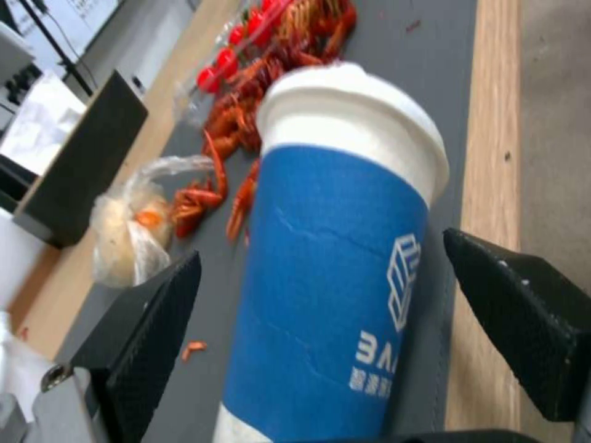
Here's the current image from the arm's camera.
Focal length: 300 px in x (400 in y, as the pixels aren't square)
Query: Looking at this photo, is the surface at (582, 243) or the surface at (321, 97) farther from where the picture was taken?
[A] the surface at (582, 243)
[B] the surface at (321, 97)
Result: A
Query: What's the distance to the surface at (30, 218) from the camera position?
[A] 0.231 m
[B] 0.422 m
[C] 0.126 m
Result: B
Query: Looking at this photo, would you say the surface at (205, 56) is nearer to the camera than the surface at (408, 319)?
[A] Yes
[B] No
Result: B
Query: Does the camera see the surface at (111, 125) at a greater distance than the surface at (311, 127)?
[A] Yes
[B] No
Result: A
